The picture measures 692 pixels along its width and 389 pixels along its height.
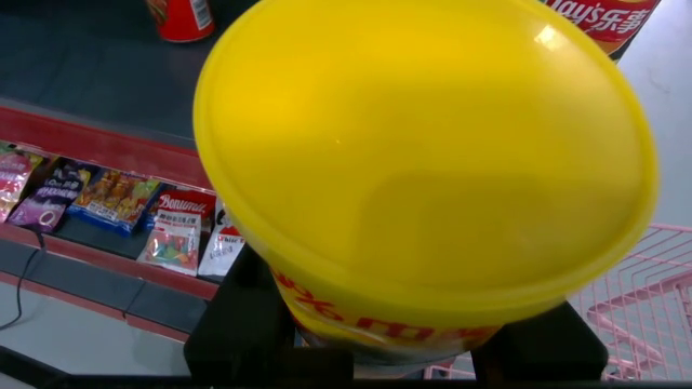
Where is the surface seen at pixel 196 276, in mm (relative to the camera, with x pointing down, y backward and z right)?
(151, -685, -280)

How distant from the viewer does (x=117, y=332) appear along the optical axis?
106.4cm

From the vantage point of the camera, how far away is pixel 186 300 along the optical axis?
1.05 meters

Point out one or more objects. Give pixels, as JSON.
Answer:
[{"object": "yellow-lidded can", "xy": [422, 162]}, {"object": "pink cart", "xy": [638, 313]}]

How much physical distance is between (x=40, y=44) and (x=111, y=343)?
0.94 meters

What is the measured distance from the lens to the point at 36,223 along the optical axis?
0.73 meters

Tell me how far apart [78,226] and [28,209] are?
12.0cm

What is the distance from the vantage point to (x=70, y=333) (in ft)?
3.50

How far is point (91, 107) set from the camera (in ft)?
1.17

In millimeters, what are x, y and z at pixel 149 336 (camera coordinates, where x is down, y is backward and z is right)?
(413, -1058, -571)

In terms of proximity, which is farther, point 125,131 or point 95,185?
point 95,185

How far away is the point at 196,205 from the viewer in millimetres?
714

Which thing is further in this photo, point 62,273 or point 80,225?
point 62,273

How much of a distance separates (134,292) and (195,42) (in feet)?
2.99

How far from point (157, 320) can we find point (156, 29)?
34.15 inches

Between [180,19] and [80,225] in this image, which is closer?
[180,19]

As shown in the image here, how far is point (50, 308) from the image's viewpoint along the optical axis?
3.616 feet

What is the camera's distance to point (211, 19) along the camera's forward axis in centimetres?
41.8
